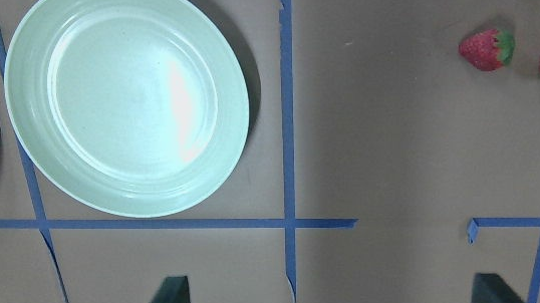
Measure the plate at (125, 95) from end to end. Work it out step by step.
Physical size ≈ 19.7 cm
Edges: (35, 5), (217, 187)
Apparent size = √((217 − 35)² + (187 − 5)²) = 257 px
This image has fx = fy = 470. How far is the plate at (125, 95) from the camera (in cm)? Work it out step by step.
Depth = focal length × physical size / apparent size = 470 × 19.7 / 257 = 36.0 cm
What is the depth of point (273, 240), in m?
0.452
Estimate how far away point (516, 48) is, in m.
0.376
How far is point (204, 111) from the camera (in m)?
0.396
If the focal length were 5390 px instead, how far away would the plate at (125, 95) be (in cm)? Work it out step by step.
Depth = focal length × physical size / apparent size = 5390 × 19.7 / 257 = 413.2 cm
